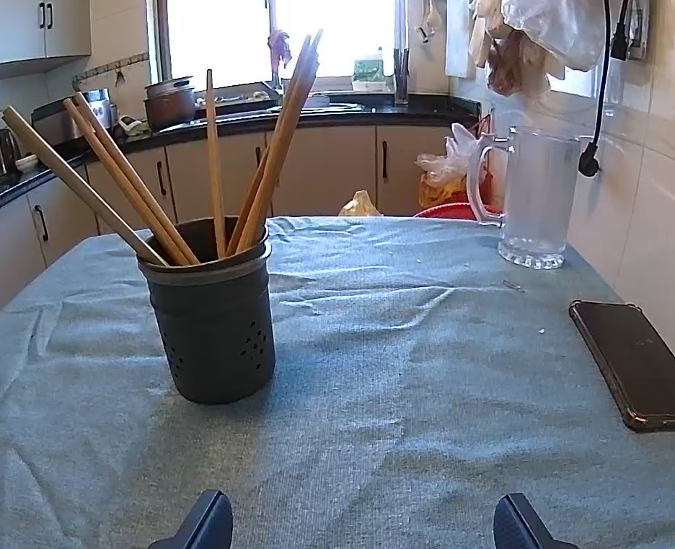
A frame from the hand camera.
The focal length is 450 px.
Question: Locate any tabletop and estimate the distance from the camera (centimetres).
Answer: (371, 459), 23.0 cm

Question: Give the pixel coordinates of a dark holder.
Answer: (219, 330)

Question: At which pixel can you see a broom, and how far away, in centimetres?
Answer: I can't answer that: there isn't a broom in the photo.

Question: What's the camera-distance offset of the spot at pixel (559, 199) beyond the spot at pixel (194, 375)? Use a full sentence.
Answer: In this image, the spot at pixel (559, 199) is behind the spot at pixel (194, 375) by roughly 17.1 cm.

